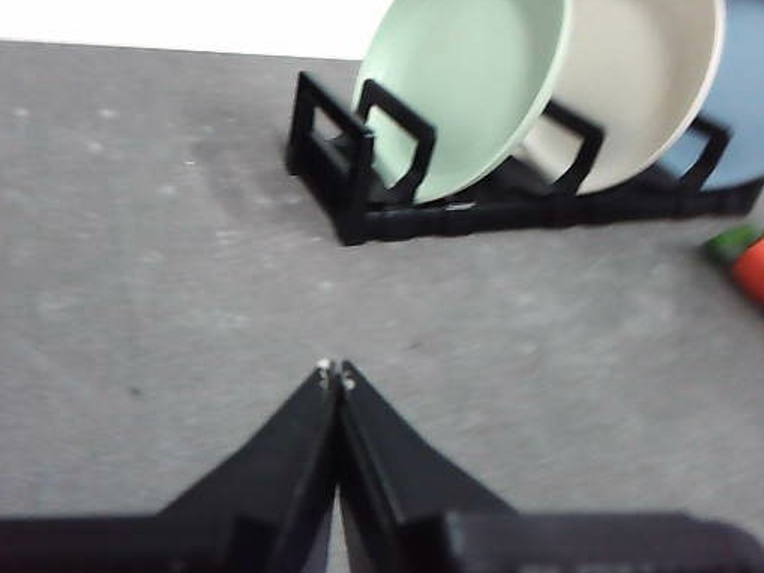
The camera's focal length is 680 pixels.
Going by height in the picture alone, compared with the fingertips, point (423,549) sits lower.
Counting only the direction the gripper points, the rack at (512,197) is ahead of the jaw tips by 39 cm.
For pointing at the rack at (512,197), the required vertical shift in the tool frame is down.
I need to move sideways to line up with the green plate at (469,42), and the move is 10 cm right.
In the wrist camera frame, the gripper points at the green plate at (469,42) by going up.
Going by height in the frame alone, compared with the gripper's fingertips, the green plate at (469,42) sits higher.
